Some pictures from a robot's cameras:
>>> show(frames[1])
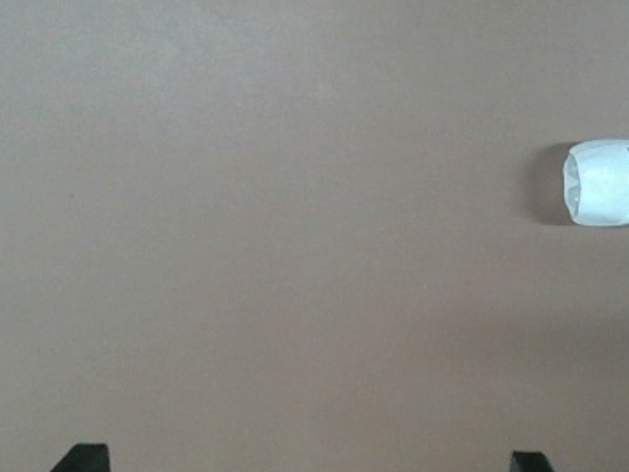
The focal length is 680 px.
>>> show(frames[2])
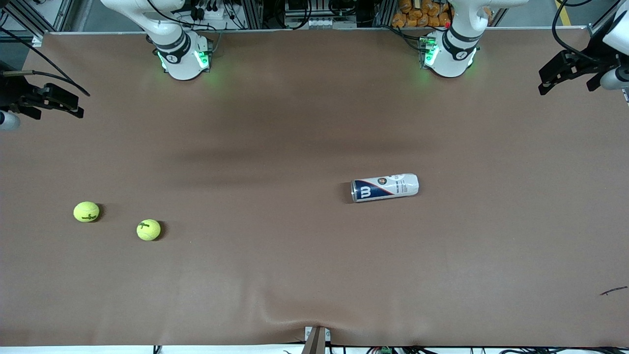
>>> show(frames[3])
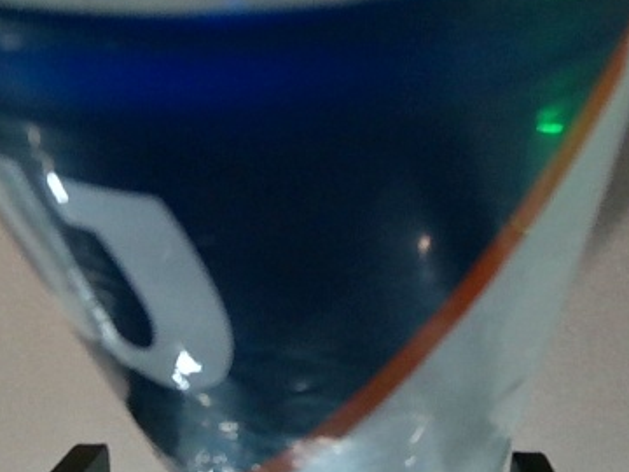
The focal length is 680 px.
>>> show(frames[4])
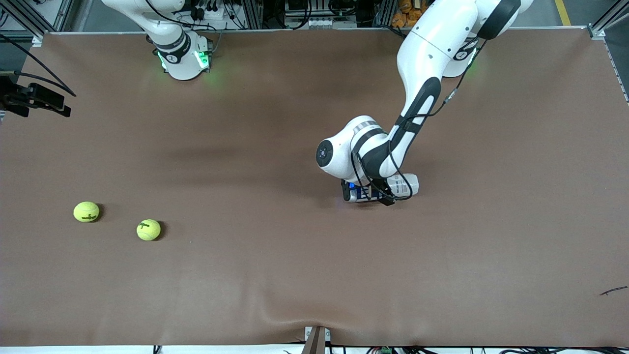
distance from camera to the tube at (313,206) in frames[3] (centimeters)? about 12.0 centimetres
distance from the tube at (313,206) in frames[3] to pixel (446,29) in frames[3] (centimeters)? about 3.7 centimetres
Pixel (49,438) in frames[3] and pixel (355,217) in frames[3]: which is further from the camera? pixel (49,438) in frames[3]
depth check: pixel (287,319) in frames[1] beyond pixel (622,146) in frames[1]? yes
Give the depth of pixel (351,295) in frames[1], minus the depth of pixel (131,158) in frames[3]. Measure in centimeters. 53.7 centimetres
